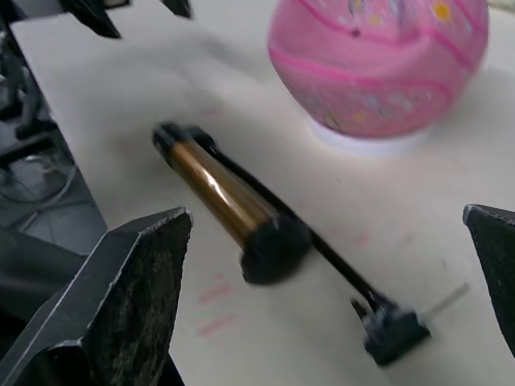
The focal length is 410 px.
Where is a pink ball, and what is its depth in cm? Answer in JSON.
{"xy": [377, 36], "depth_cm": 29.9}
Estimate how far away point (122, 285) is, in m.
0.06
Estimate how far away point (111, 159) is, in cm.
35.3
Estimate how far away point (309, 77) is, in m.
0.30
